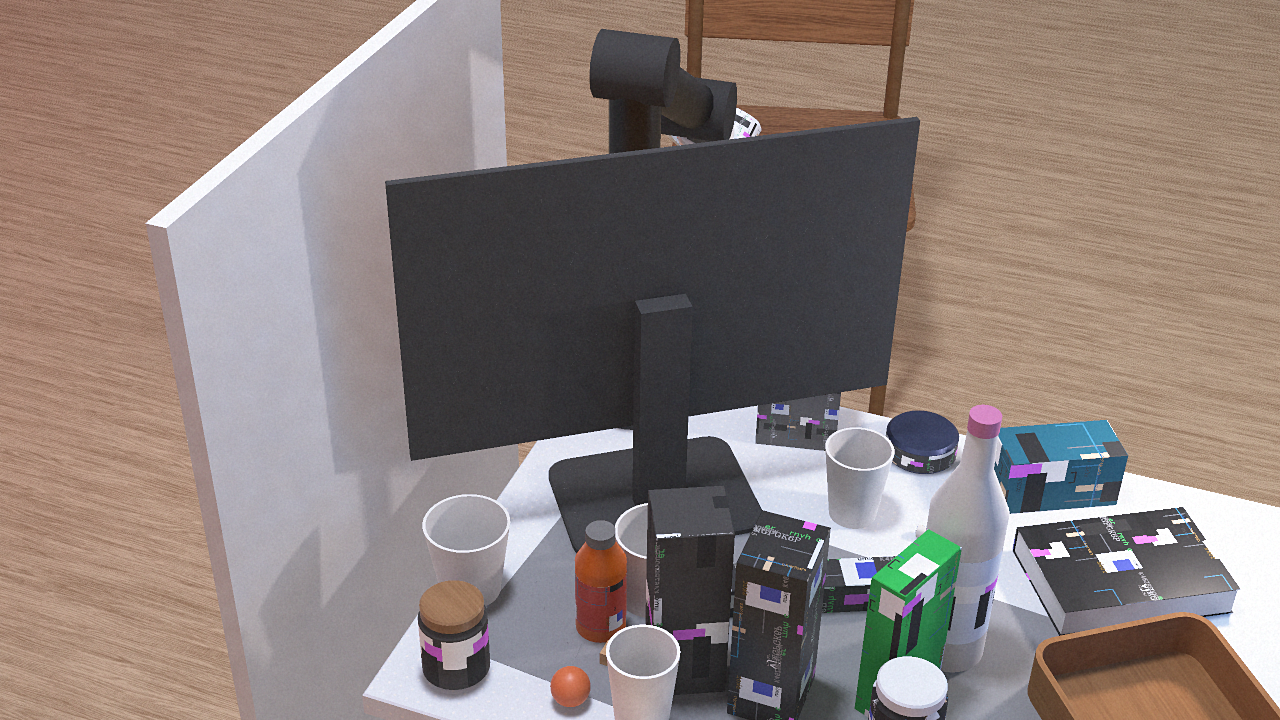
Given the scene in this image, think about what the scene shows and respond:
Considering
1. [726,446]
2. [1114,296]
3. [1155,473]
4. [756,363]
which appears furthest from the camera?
[1114,296]

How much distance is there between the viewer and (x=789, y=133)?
1.629 meters

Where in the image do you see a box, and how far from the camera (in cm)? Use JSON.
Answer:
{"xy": [1059, 466], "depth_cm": 181.7}

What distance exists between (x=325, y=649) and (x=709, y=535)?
1.781 ft

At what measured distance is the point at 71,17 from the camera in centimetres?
454.6

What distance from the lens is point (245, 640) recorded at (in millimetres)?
1630

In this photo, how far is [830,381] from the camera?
1828 mm

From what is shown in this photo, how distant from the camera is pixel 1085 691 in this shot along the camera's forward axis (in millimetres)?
1628

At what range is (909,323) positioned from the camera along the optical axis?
132.72 inches

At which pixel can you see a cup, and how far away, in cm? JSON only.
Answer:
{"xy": [468, 532], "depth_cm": 174.0}

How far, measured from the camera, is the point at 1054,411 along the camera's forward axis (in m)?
3.134

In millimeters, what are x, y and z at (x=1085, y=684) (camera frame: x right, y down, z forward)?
(448, 326, 1636)

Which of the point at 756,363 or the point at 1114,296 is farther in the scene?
the point at 1114,296

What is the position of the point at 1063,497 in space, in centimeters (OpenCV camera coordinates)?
(48.0, 15.6, 184.6)

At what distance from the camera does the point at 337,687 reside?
1865 millimetres

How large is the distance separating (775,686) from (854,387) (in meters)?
0.417

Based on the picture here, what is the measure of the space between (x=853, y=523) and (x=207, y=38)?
316.7cm

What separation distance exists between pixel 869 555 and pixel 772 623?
31.1 centimetres

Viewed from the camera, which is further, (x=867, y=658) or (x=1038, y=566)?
(x=1038, y=566)
